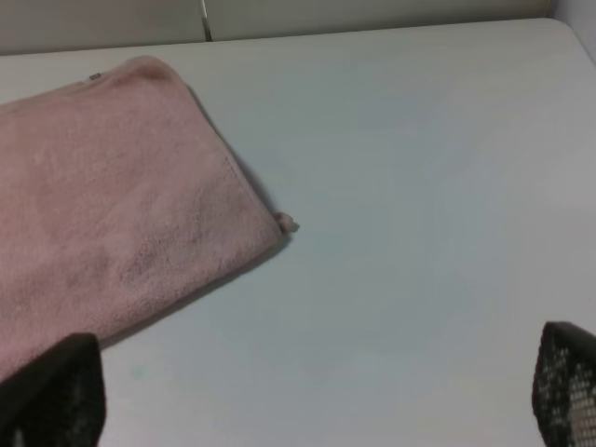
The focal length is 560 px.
### I want the depth gap: how far behind the point at column 325, row 352 is the point at column 280, row 228?
(a) 12.0cm (b) 7.2cm
b

### Need depth of the point at column 207, row 57 from the camera.
(a) 63.5cm (b) 253.3cm (c) 126.8cm
a

### Is the camera closer to the point at column 358, row 408 than to the point at column 388, row 126?
(a) No (b) Yes
b

### What's the distance to the point at column 124, row 114 from the camera position?
(a) 11.3cm (b) 51.8cm (c) 24.2cm (d) 111.2cm
b

### what depth is the point at column 15, row 279 at
(a) 41.9cm (b) 131.2cm (c) 232.1cm (d) 74.2cm
a

### Find the distance between the point at column 388, row 126 and the point at column 358, row 408.
(a) 60.3cm (b) 28.3cm (c) 41.3cm
b

